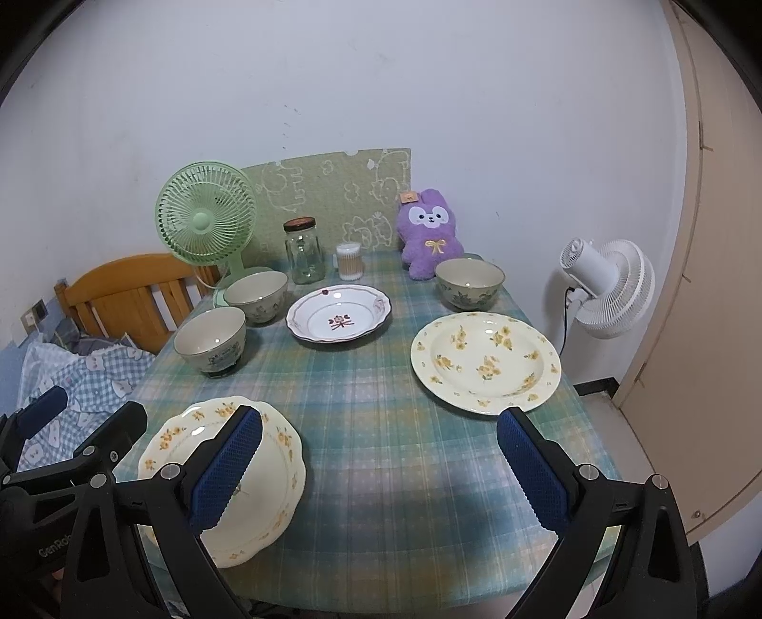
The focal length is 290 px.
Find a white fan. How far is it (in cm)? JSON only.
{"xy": [605, 286], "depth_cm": 58.4}
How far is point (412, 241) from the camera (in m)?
0.620
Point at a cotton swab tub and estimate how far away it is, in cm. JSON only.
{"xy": [349, 262], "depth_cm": 62.7}
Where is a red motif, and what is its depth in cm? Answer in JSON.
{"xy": [341, 322], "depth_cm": 50.5}
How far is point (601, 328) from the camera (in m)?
0.589
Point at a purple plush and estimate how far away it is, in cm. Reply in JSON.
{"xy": [431, 235], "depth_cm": 60.3}
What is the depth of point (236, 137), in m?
0.556
